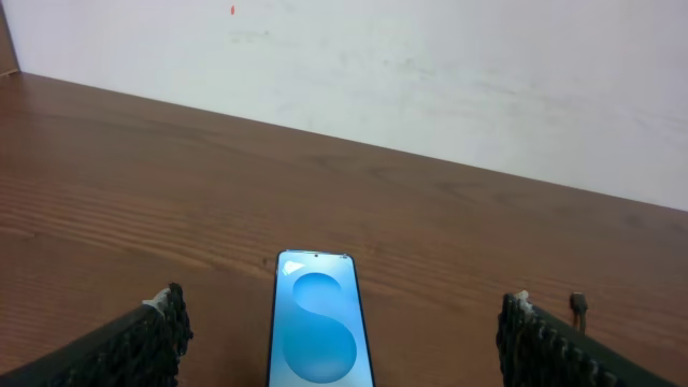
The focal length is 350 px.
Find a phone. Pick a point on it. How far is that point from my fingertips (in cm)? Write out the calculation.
Where the fingertips would meet: at (343, 317), depth ≈ 9.5 cm
Phone: at (318, 340), depth ≈ 26.6 cm
Forward = object depth - fingertip depth = 26.6 - 9.5 = 17.1 cm
Right of the fingertips ≈ -2.1 cm
Down from the fingertips ≈ 7.8 cm
Total distance = √(forward² + right² + down²) = √(17.1² + (-2.1)² + 7.8²) = 18.9 cm
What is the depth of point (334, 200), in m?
0.446
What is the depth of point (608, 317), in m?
0.365
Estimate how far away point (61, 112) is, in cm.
49.6
